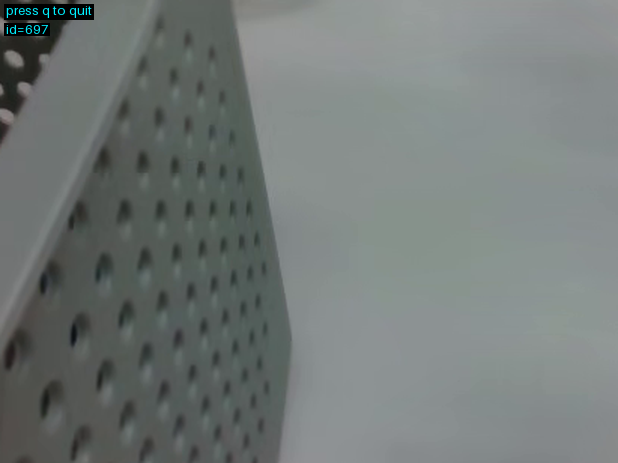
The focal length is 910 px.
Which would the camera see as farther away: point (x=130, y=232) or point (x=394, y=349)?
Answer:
That would be point (x=394, y=349).
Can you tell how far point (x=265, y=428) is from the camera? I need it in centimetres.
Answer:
The depth is 21.7 centimetres.
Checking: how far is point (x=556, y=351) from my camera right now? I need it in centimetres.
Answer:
25.6 centimetres from the camera.
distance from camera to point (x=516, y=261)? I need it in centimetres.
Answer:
That's 28.1 centimetres.
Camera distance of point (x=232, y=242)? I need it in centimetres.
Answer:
18.4 centimetres.
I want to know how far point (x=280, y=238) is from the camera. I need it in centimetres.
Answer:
It's roughly 30.1 centimetres from the lens.
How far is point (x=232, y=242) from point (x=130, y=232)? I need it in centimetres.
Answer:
5.4 centimetres or so.
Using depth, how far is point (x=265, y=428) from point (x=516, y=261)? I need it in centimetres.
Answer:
Roughly 10.5 centimetres.
